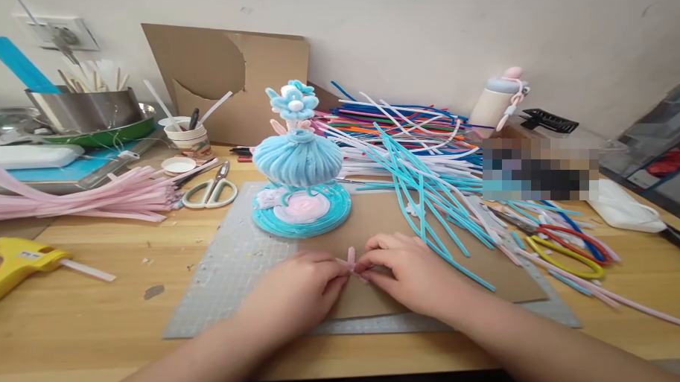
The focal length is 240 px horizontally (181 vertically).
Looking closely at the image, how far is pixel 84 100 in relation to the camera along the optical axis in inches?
16.13

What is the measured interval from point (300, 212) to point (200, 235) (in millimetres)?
155

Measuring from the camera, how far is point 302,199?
39.6 centimetres

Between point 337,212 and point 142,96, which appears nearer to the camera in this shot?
point 337,212

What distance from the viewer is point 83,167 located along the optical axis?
414 mm

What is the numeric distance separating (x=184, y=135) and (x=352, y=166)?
34.8 centimetres

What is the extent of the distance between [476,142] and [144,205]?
73.9 cm

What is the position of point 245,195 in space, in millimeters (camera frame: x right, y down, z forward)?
(-172, 9, 434)

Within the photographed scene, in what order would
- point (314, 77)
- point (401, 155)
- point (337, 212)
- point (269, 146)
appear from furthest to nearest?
point (314, 77) → point (401, 155) → point (337, 212) → point (269, 146)

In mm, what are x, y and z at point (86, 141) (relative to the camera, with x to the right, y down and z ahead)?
(-458, -118, 415)

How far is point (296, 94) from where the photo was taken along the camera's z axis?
0.652 ft

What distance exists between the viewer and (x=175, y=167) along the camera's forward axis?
1.509 ft

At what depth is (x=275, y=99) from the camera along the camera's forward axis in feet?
0.635

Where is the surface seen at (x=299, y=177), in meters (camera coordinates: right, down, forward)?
(-0.041, -0.019, 0.237)

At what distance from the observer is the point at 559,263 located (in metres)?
0.346

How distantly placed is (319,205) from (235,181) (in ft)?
0.639

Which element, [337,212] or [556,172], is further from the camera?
[556,172]

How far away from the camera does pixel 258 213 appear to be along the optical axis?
0.375m

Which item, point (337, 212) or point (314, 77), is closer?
point (337, 212)

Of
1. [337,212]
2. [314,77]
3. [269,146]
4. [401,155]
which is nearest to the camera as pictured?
[269,146]

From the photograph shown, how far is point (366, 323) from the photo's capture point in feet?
0.932

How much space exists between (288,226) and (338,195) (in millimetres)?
105

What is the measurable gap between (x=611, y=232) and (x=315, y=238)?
1.582ft
